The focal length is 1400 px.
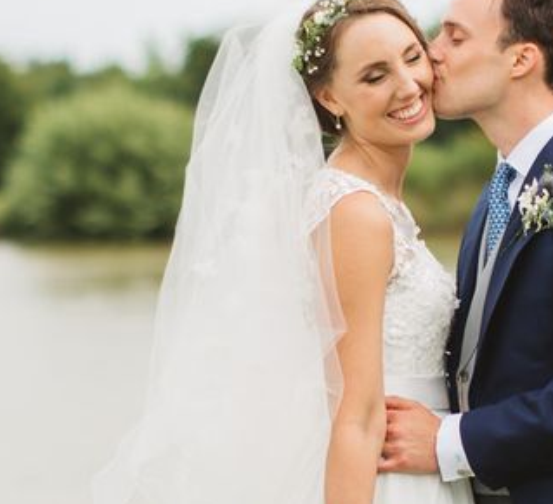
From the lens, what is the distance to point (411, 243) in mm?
2823

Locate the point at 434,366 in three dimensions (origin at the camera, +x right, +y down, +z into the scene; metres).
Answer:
(0.33, 0.24, 2.87)

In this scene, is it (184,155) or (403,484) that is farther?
(184,155)

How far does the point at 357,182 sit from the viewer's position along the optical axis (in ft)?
9.02

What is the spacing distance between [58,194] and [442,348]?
36277 mm

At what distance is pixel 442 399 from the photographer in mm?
2877

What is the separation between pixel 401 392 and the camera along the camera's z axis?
282cm

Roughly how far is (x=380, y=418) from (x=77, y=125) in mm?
35088

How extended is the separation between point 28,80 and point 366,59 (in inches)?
1678

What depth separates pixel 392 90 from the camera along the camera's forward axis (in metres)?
2.79

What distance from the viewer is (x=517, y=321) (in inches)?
106

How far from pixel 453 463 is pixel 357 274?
0.41 metres

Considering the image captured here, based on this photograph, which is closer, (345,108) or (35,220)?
(345,108)

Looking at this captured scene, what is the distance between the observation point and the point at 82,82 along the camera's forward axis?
4402cm

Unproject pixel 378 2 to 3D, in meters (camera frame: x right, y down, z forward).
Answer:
(0.21, -0.50, 2.85)

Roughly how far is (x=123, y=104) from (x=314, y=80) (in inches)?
1381

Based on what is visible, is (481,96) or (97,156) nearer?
(481,96)

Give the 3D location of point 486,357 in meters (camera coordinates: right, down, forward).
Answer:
(0.42, 0.21, 2.75)

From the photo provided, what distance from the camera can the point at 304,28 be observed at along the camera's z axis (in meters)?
2.87

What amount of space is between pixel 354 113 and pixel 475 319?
0.48 metres

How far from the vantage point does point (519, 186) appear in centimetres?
279
